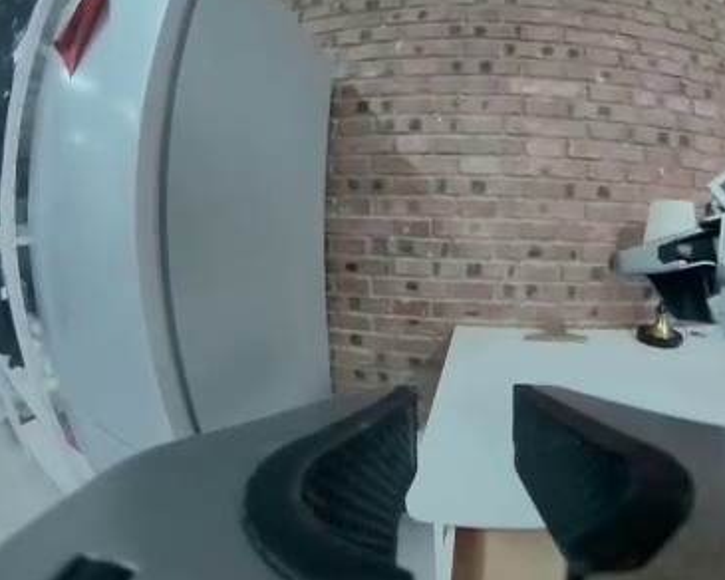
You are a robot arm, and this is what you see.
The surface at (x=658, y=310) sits fifty-four centimetres from the camera.
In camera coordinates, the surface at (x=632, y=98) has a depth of fifty centimetres.
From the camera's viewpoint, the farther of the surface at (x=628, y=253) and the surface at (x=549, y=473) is the surface at (x=628, y=253).
